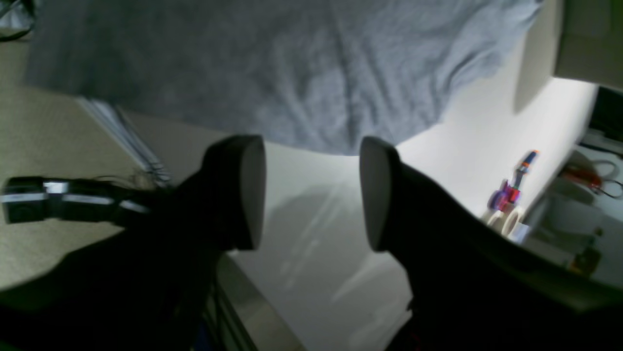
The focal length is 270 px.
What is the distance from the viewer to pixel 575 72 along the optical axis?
0.614 meters

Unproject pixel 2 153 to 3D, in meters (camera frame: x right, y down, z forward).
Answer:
(-0.781, -0.056, 0.657)

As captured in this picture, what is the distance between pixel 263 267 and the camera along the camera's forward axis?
26.9 centimetres

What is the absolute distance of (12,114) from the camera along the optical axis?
2.104ft

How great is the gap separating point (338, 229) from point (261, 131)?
0.568 ft

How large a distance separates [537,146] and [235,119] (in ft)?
3.335

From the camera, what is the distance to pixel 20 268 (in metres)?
0.775

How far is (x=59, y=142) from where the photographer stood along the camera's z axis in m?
0.717

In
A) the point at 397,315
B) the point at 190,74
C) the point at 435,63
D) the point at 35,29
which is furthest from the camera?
the point at 397,315

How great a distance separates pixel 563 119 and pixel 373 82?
3.566 feet

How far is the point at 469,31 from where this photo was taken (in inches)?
12.76

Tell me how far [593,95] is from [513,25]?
1276 mm

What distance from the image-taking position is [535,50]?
50.7 centimetres

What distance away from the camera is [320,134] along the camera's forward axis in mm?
242

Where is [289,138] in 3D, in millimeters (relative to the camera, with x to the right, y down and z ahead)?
(-19, -32, 223)

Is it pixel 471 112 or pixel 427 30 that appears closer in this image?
pixel 427 30

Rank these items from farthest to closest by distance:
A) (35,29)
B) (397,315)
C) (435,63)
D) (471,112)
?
(397,315) > (471,112) > (435,63) > (35,29)

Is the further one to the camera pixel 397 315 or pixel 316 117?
pixel 397 315

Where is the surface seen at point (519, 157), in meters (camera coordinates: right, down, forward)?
(0.590, -0.053, 0.756)

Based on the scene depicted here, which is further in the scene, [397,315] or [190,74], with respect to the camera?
[397,315]

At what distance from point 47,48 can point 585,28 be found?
880 millimetres

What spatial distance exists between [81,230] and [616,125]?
2464mm

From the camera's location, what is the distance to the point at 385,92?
27.4 centimetres
